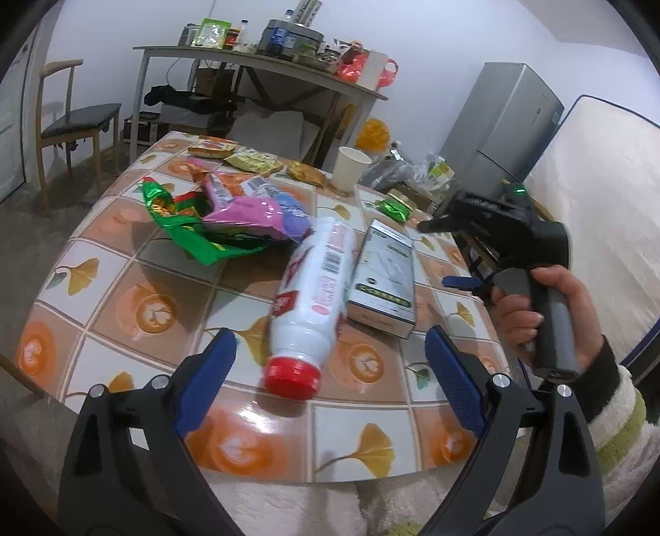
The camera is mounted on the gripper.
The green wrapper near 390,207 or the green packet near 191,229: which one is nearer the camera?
green packet
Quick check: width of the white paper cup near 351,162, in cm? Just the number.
5.9
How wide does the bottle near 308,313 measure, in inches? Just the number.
2.3
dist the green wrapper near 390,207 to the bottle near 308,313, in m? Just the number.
0.413
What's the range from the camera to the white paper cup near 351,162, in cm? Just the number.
48.8
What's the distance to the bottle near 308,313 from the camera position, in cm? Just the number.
18.5
